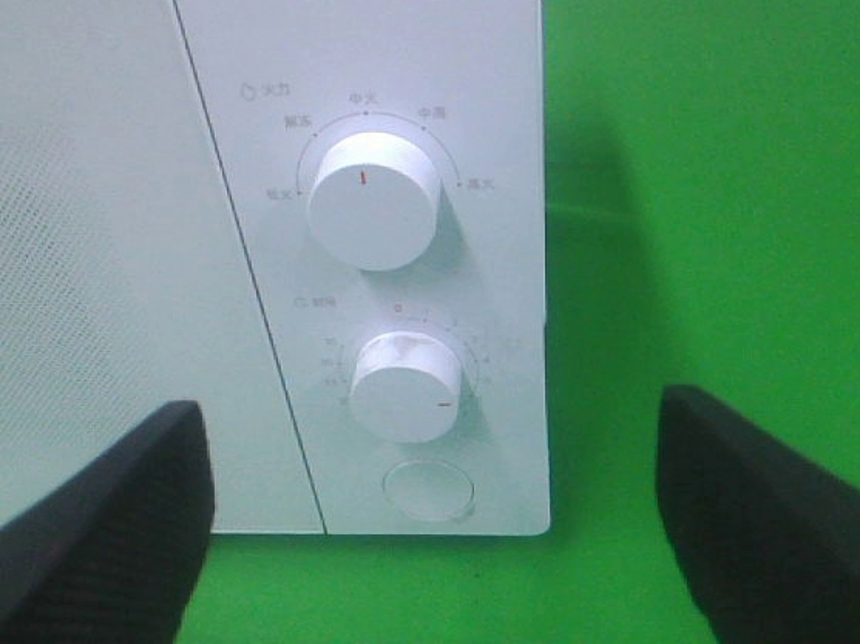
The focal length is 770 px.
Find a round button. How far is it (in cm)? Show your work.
Pixel: (426, 488)
Opposite edges: (383, 491), (474, 491)
Size in the image = 474 − 383 = 91 px
True size ≈ 3.6 cm
Distance = focal length × true size ÷ size in the image = 770 × 3.6 ÷ 91 = 30.5 cm
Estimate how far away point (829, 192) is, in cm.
53.5
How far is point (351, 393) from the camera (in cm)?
25.1
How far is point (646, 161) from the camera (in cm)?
58.0
